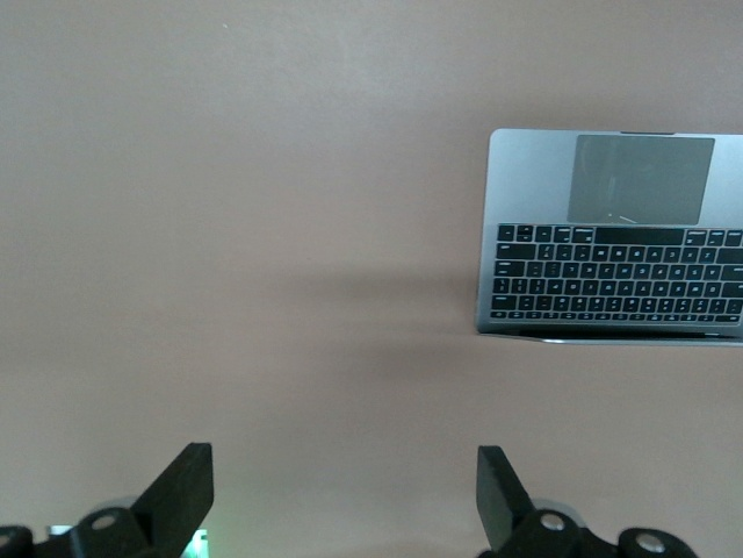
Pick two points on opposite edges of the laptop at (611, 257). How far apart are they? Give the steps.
True span ≈ 21.8 cm
Edges: (609, 342), (614, 132)
Span in the image = sqrt((614 - 609)^2 + (342 - 132)^2) = 210 px
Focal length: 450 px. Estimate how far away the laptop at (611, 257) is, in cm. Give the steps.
Distance from the camera = focal length * true span / span in the image = 450 * 21.8 / 210 = 46.7 cm
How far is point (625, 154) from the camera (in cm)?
43.6
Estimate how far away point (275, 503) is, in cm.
54.8
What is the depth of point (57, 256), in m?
0.47
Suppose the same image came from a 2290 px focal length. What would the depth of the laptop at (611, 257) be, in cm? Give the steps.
Distance from the camera = focal length * true span / span in the image = 2290 * 21.8 / 210 = 237.7 cm
